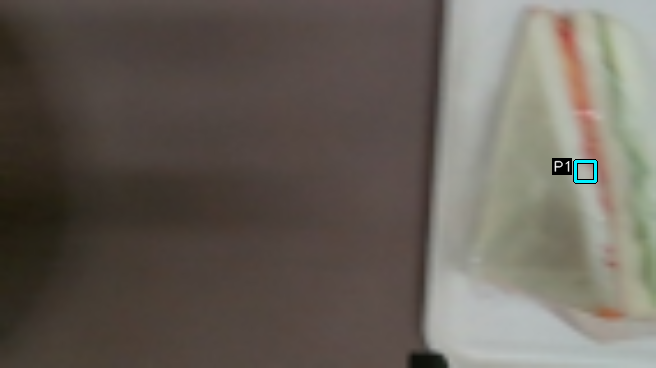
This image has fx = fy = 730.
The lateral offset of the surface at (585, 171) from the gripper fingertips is 16.3 cm right.
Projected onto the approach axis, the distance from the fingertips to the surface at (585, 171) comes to 21.1 cm.
